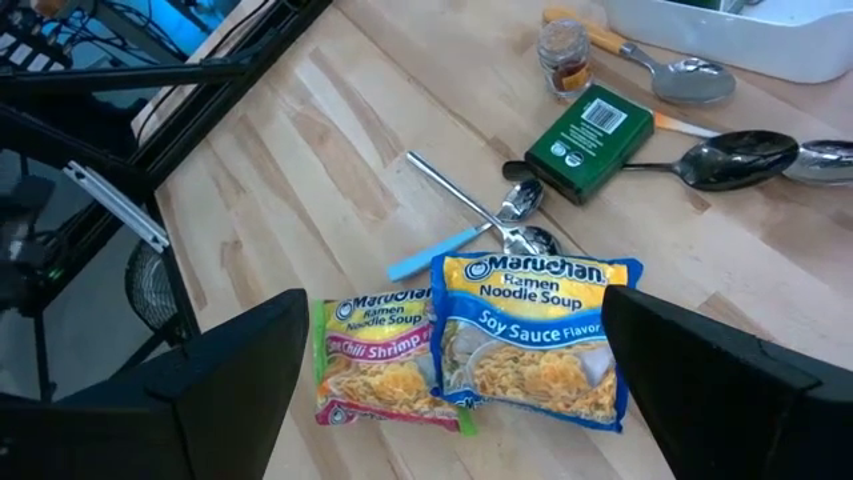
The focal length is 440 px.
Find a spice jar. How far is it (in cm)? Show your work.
Location: (564, 40)
Endpoints: (540, 60), (587, 58)
Size in the image = √((587 − 540)² + (60 − 58)²) = 47 px
True size ≈ 3.7 cm
Distance = focal length × true size / size in the image = 440 × 3.7 / 47 = 34.6 cm
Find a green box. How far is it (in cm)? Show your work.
Location: (603, 128)
Endpoints: (550, 184), (630, 101)
Size in the image = √((630 − 550)² + (184 − 101)²) = 115 px
True size ≈ 8.4 cm
Distance = focal length × true size / size in the image = 440 × 8.4 / 115 = 32.1 cm
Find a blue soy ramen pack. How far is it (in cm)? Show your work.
Location: (523, 354)
Endpoints: (521, 405), (538, 257)
Size in the image = √((538 − 521)² + (405 − 257)²) = 149 px
True size ≈ 10.1 cm
Distance = focal length × true size / size in the image = 440 × 10.1 / 149 = 29.8 cm
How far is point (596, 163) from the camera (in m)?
0.322
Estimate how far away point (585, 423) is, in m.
0.287
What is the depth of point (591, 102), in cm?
34.1
